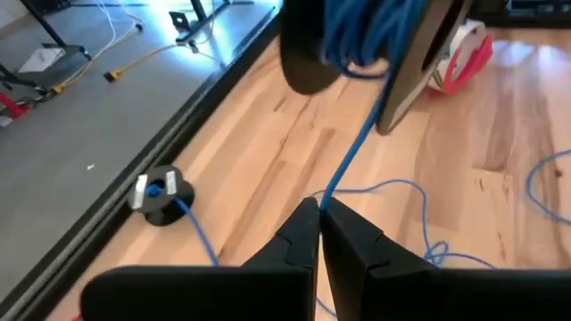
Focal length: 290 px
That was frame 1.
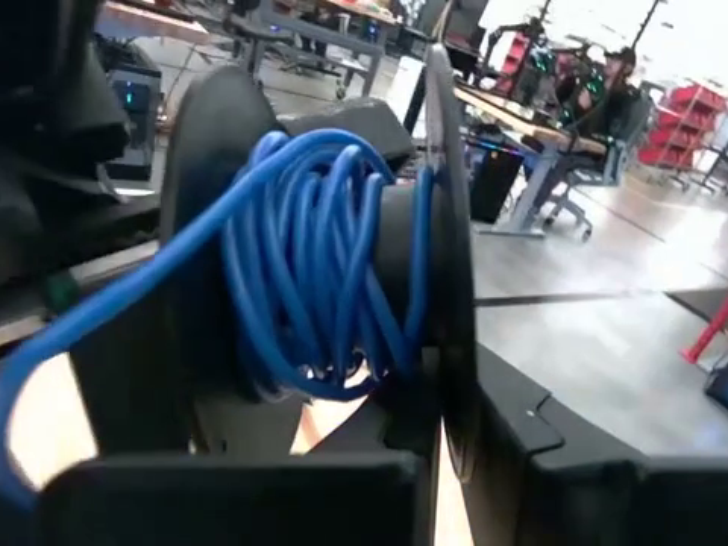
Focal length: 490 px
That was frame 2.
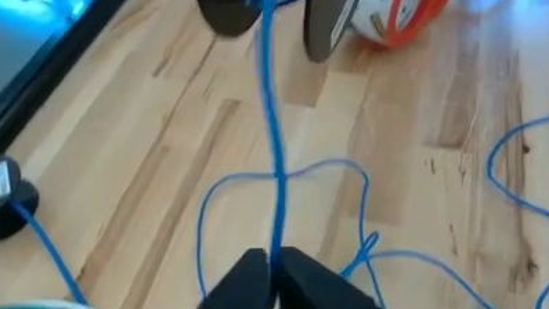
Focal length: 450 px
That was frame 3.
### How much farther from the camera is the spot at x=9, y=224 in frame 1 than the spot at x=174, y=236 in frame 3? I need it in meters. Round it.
1.2 m

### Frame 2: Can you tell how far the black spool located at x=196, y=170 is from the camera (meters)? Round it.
0.1 m

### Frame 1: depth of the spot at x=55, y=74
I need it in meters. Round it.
2.5 m

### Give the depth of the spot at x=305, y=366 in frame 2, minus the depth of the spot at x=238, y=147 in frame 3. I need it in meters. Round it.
-0.3 m

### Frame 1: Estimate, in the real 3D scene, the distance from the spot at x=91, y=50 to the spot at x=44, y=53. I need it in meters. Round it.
0.4 m

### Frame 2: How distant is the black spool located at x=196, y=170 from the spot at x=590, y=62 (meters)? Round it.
3.6 m

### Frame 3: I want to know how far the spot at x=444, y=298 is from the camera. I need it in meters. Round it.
0.3 m

